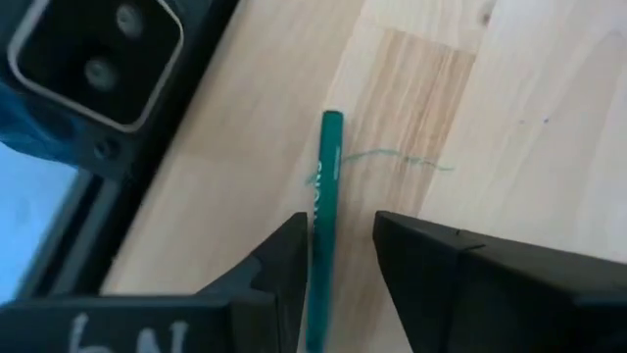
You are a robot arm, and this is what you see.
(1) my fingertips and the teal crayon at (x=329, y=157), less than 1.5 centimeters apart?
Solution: no
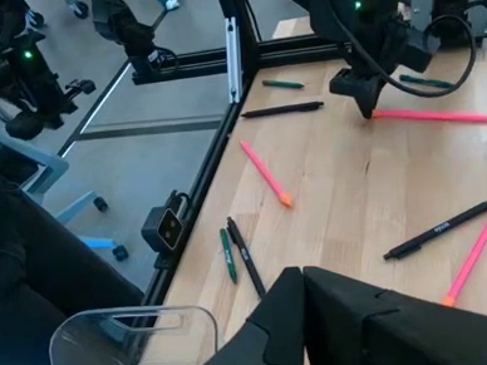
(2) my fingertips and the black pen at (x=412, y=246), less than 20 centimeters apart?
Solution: no
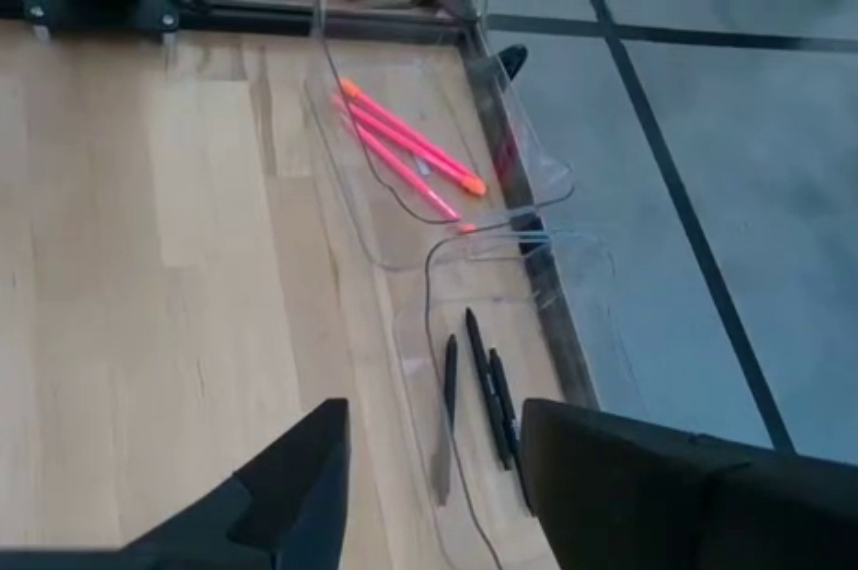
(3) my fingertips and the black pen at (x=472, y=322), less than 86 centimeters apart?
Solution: yes
